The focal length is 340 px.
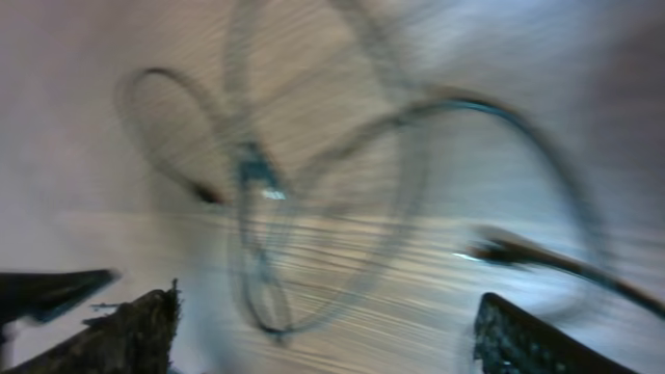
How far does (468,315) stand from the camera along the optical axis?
8.60 inches

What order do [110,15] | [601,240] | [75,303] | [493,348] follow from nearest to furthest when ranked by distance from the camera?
[493,348]
[601,240]
[75,303]
[110,15]

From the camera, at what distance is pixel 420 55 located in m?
0.17

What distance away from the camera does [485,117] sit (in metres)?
0.16

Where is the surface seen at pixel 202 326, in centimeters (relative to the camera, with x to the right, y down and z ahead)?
(-20.8, 23.0, 54.7)

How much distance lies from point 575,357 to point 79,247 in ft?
3.51

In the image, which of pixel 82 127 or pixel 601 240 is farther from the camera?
pixel 82 127

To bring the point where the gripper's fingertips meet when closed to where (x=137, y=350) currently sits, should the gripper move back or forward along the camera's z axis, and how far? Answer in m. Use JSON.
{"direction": "back", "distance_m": 0.018}

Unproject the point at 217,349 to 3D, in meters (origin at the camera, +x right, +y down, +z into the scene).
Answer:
(-0.184, 0.269, 0.550)

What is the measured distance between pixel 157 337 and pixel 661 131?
0.18 meters

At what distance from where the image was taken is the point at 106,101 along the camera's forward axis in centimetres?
39.9

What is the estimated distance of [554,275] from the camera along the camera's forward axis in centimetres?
17.4

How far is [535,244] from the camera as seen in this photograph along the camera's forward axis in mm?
173

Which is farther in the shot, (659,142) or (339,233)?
(339,233)

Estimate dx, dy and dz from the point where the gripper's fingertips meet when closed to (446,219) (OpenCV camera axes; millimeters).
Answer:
(69, -15, 103)

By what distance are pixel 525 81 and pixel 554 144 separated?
0.03 meters

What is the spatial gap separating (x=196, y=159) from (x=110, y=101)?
6.22 inches

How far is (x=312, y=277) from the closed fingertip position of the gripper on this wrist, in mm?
215

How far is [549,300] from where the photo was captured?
0.597ft

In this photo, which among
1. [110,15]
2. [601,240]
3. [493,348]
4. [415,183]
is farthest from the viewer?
[110,15]

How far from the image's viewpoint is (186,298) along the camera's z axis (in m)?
0.53

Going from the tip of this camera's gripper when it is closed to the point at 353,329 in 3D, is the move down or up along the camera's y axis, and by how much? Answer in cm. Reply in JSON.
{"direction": "down", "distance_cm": 9.4}

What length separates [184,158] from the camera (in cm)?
34.7

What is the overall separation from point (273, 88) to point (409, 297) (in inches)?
6.97

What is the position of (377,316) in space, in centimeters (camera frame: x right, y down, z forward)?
(3.9, 10.6, 27.3)

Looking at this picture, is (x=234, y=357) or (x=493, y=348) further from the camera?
(x=234, y=357)

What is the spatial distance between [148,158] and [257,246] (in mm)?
182
